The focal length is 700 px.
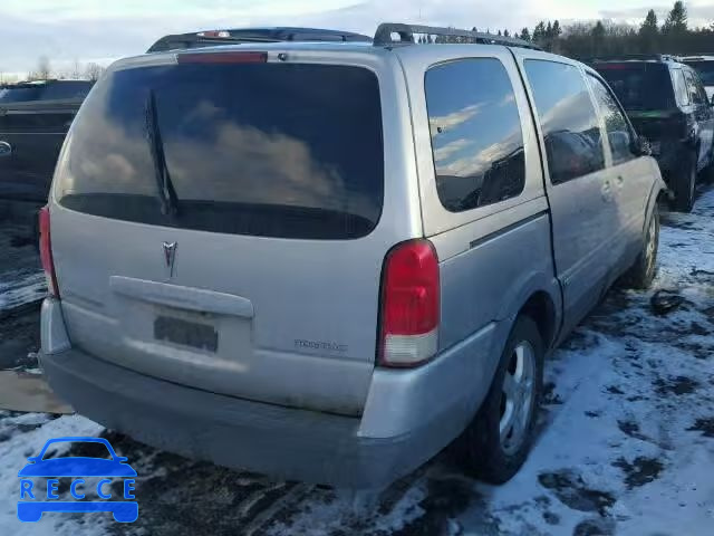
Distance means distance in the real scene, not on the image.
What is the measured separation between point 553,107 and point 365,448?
7.28 ft

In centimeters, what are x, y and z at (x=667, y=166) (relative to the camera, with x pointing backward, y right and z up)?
(-847, 375, 122)

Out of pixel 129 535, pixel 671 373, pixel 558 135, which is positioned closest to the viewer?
pixel 129 535

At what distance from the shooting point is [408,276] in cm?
229

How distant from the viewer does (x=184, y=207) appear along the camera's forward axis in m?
2.58

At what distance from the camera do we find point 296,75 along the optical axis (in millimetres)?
2469

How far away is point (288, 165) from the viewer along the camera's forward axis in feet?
7.95

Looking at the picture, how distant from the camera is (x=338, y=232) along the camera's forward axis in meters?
2.33

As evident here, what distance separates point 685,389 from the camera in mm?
4051

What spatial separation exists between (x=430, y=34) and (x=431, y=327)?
52.9 inches

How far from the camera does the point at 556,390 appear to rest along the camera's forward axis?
4.03m

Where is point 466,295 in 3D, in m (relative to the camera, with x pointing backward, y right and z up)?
(-2.56, 0.40, -0.10)

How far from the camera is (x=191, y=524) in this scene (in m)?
2.85

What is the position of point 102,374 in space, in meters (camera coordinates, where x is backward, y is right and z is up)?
(-2.80, -1.02, -0.43)

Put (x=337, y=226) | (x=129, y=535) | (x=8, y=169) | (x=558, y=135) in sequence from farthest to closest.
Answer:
(x=8, y=169) → (x=558, y=135) → (x=129, y=535) → (x=337, y=226)

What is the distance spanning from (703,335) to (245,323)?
3.67 meters

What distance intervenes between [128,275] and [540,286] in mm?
1798

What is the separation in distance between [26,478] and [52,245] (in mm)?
1055

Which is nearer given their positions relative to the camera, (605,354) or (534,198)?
(534,198)

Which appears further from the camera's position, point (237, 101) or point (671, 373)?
point (671, 373)

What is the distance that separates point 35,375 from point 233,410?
230 cm

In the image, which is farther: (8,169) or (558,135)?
(8,169)

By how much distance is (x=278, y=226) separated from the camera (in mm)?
2395
